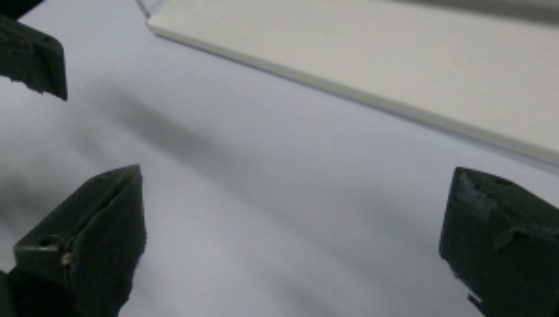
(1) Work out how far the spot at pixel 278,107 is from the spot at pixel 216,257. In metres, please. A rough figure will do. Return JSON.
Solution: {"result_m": 0.10}
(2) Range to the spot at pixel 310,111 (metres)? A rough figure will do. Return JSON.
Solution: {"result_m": 0.25}
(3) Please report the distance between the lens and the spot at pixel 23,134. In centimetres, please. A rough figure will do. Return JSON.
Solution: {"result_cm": 31}
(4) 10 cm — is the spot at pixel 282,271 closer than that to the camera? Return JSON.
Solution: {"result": false}
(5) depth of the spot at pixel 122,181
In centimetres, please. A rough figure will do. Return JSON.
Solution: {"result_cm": 8}
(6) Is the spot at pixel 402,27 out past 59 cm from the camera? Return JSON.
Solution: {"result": false}
